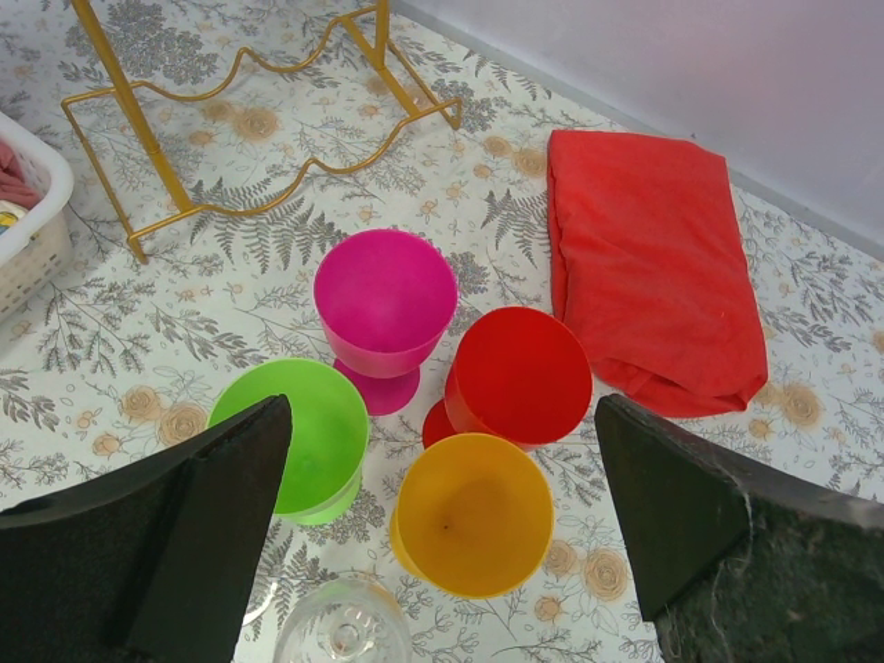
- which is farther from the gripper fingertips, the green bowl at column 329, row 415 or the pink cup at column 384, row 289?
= pink cup
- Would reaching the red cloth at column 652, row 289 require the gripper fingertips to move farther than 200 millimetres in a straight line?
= yep
